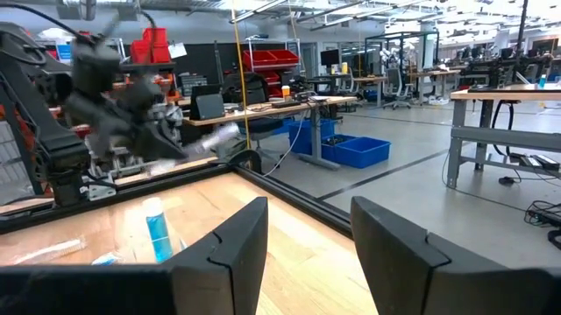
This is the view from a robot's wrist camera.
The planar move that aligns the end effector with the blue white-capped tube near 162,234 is 18.2 centimeters left and 18.8 centimeters down.
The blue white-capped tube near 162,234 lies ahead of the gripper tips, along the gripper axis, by 24.4 centimeters.
